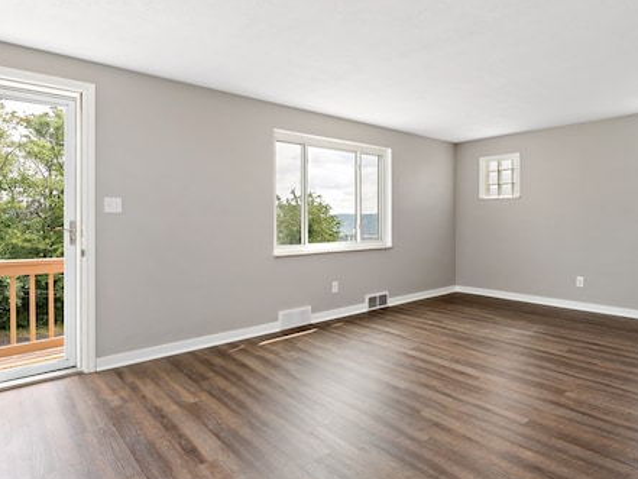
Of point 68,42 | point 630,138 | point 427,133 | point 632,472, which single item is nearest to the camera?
point 632,472

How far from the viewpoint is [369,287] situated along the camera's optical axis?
540cm

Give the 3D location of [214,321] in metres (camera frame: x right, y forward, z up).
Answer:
(-0.96, 4.06, -0.76)

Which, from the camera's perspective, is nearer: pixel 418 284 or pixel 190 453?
pixel 190 453

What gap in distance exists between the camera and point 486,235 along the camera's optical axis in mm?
6144

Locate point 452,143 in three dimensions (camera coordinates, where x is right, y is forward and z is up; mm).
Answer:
(2097, 6485, 1499)

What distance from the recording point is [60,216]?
146 inches

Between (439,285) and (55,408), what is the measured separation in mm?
4960

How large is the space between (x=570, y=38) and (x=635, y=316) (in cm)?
359

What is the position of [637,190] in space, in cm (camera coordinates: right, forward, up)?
(365, 461, 56)

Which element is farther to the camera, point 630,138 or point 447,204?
point 447,204

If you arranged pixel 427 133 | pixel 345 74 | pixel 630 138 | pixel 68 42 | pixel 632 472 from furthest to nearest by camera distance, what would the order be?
pixel 427 133 > pixel 630 138 > pixel 345 74 > pixel 68 42 > pixel 632 472

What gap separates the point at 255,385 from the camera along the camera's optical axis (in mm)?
3051

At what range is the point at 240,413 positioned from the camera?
2.63 m

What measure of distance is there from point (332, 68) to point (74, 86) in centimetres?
194

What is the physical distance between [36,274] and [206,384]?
2016 millimetres

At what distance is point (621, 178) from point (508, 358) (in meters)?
2.88

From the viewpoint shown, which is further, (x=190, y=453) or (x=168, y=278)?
(x=168, y=278)

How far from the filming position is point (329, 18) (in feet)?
8.26

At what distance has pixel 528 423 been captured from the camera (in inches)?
94.0

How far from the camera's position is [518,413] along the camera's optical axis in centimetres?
251

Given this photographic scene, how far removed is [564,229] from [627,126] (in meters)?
1.39

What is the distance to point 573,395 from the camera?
273 cm
